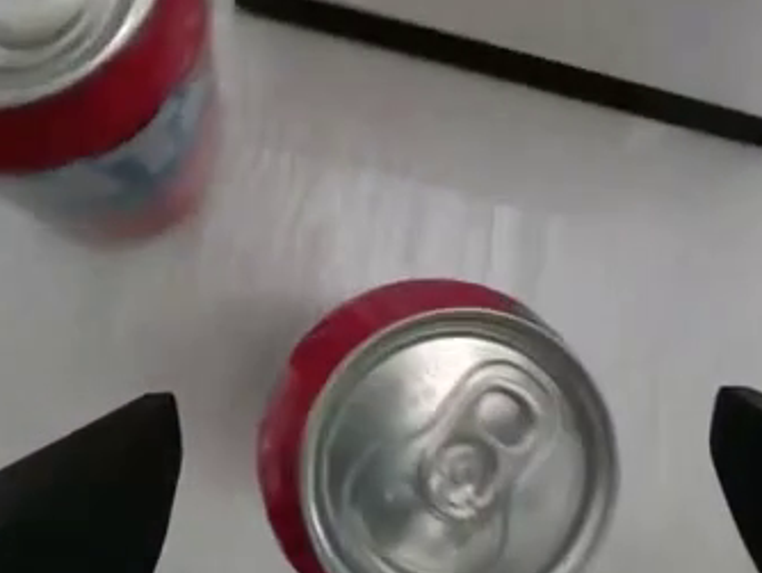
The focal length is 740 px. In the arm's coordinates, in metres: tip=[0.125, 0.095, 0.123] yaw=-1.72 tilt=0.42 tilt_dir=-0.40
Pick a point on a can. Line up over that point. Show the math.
Can: at (439, 478)
Spot straight below the gripper: (436, 430)
Error right in the picture: about 0.000 m
Error up in the picture: about -0.007 m
Picture right, in the arm's axes = (cos(yaw), sin(yaw)) = (cos(-1.72), sin(-1.72)) = (-0.149, -0.989)
Picture up, in the arm's axes = (-sin(yaw), cos(yaw)) = (0.989, -0.149)
Move = error right * picture right + error up * picture up = 0.000 * (-0.149, -0.989) + (-0.007) * (0.989, -0.149) = (-0.007, 0.001) m
Target = tip + move = (0.125, 0.095) + (-0.007, 0.001) = (0.118, 0.096) m
Distance to move = sqrt((-0.007)^2 + 0.001^2) = 0.007 m
Lined up before the move (within 0.02 m)? 0.007 < 0.02, so yes
